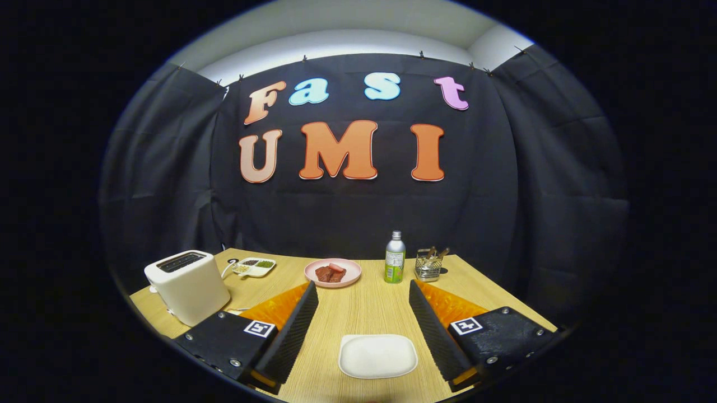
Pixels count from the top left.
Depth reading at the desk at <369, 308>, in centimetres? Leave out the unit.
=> 41
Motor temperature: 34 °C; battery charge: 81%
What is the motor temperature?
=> The motor temperature is 34 °C.
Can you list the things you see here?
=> There is a white toaster, a small divided tray, a pink plate with reddish-brown pieces on it, a bottle with a green label, a container of utensils, a pale rounded object, colourful letters on a black curtain, and two gripper jaws.
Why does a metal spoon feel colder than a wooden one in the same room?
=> Metal conducts heat away from your hand faster than wood does, so it feels colder even at the same temperature.
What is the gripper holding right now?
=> Nothing, its jaws are open.
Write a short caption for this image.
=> An open gripper faces a wooden table set with a toaster and a plate, beneath big colourful letters on a black curtain.
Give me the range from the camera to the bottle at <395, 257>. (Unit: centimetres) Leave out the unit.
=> 51
